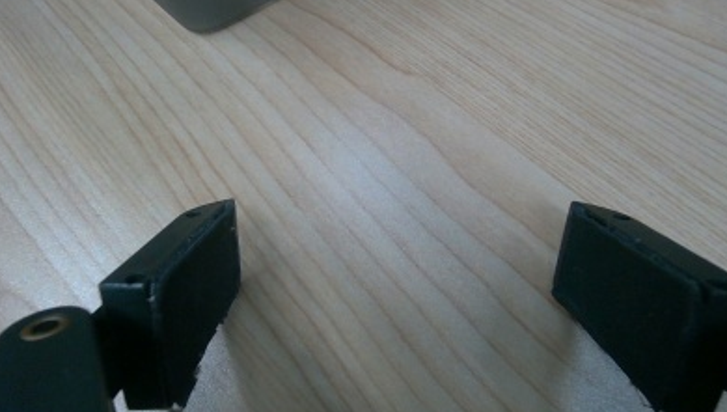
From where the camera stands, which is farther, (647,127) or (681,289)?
(647,127)

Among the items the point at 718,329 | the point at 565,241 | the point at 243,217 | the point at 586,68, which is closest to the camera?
the point at 718,329

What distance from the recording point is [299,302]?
12.8 centimetres

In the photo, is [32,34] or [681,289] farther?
[32,34]

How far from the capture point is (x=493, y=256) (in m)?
0.134

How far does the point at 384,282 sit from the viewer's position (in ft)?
0.429

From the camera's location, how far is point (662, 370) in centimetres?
7.1

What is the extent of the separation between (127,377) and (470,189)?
0.115m

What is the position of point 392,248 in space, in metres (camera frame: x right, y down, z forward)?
(0.010, 0.014, 0.136)

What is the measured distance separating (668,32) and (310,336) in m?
0.197

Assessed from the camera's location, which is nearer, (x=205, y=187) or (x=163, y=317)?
(x=163, y=317)

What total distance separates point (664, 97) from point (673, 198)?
4.7cm

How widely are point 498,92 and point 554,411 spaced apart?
0.378ft

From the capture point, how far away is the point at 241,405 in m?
0.116

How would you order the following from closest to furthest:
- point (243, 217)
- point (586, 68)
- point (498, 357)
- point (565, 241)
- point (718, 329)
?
point (718, 329) → point (565, 241) → point (498, 357) → point (243, 217) → point (586, 68)

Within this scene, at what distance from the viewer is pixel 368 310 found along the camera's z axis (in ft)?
0.417

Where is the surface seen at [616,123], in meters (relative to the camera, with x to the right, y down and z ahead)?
(0.097, -0.032, 0.157)

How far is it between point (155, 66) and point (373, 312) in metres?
0.140

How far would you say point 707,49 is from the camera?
6.85 inches

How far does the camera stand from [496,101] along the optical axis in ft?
0.532

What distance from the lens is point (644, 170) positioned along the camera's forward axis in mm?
148

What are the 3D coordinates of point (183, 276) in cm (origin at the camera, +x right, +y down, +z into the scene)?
(-3.3, 1.3, 7.4)
